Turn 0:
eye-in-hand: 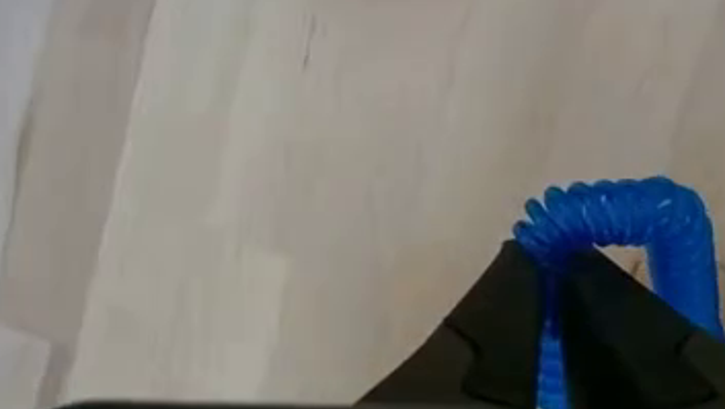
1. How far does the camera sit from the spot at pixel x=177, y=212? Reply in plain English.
Looks like 327 mm.
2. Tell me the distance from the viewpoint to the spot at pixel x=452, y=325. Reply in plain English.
I'd estimate 75 mm.
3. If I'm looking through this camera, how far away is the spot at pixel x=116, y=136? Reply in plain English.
It's about 329 mm away.
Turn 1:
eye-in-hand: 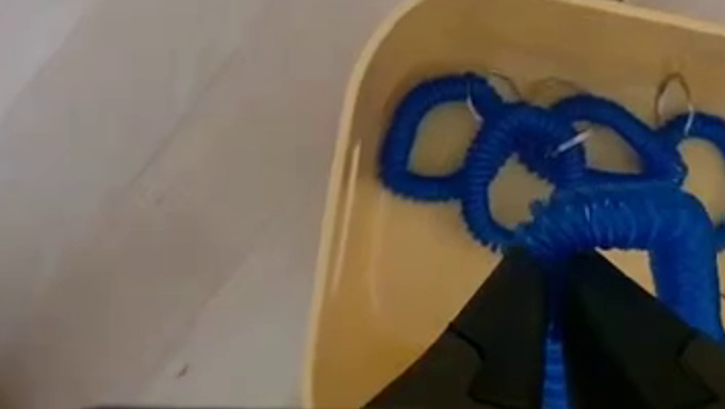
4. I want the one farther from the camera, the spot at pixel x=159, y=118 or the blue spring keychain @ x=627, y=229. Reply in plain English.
That's the spot at pixel x=159, y=118.
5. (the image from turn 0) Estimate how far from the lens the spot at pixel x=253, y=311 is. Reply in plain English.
325 mm from the camera.
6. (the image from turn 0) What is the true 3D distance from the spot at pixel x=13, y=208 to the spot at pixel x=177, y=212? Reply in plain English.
roughly 85 mm
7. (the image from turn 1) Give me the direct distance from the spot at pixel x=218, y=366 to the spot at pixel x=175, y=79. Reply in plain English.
It's about 110 mm.
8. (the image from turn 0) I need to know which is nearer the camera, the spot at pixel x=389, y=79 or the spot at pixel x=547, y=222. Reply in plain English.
The spot at pixel x=547, y=222 is closer.
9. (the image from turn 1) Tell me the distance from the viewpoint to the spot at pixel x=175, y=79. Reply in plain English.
Roughly 247 mm from the viewpoint.
